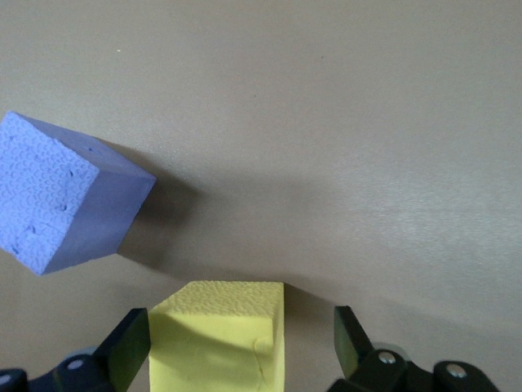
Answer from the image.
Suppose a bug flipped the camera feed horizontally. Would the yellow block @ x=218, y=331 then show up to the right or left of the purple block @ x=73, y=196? left
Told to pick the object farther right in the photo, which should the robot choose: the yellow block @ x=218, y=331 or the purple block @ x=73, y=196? the yellow block
